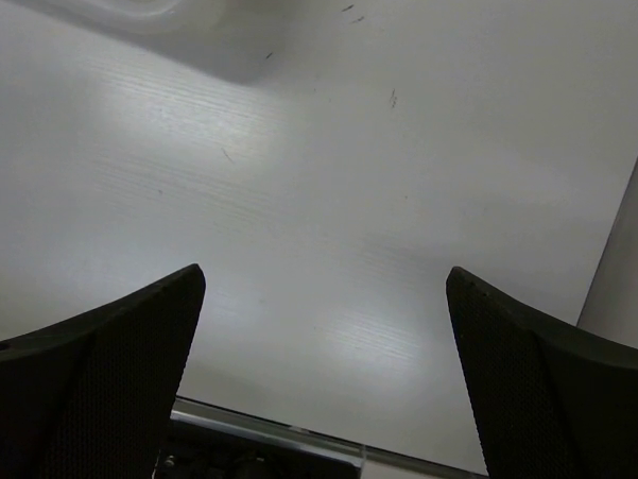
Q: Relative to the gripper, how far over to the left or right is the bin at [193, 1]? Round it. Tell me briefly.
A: Roughly 8cm to the left for the bin at [193, 1].
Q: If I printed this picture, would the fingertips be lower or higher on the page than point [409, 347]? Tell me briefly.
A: In the picture, the fingertips appear higher than point [409, 347].
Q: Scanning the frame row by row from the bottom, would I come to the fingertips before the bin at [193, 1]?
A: Yes.
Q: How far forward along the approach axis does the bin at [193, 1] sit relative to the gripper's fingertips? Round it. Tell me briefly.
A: 18cm more.
